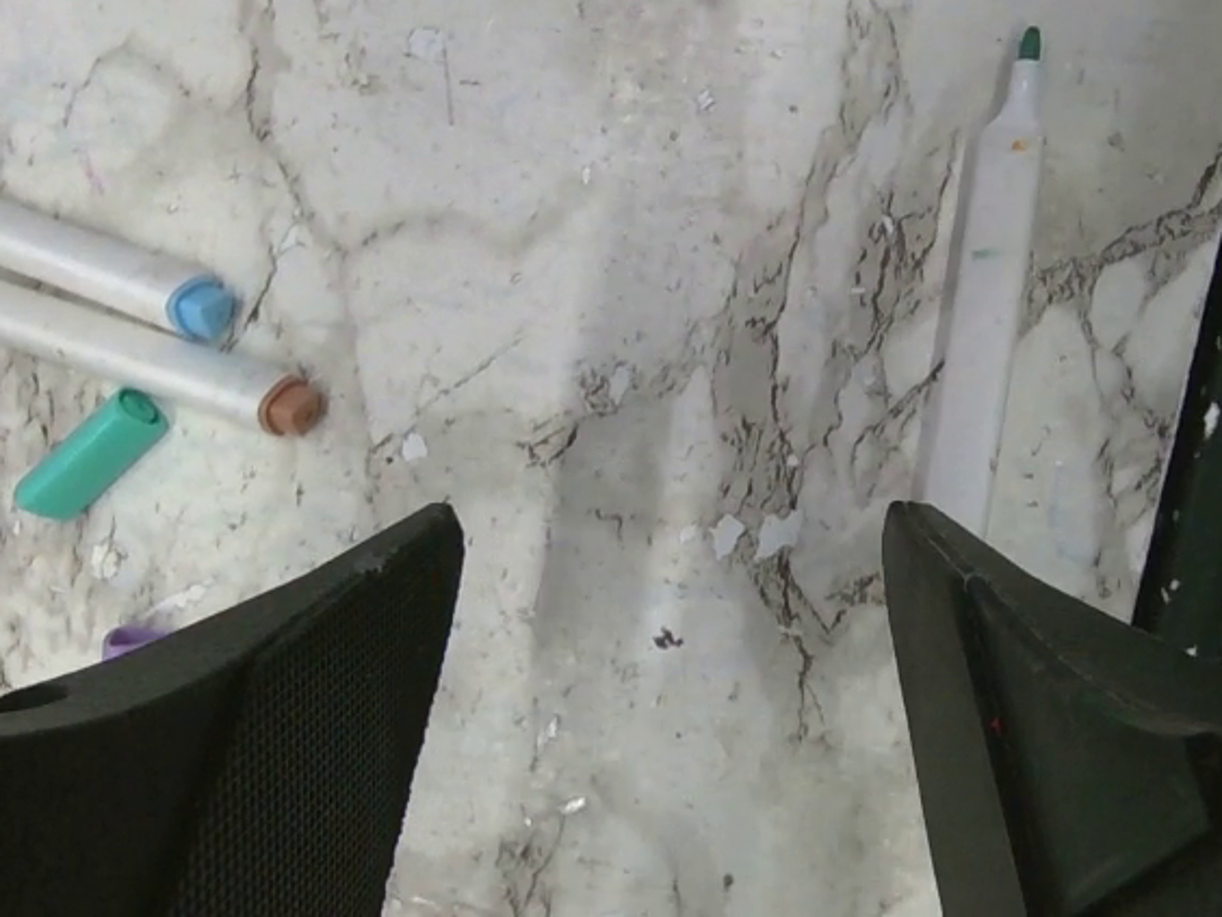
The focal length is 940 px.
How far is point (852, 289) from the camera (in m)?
0.187
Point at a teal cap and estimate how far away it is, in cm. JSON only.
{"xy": [105, 445], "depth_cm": 19.1}
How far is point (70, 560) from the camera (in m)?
0.201
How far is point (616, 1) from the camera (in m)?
0.187
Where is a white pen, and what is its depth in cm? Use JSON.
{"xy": [163, 289], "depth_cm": 18.5}
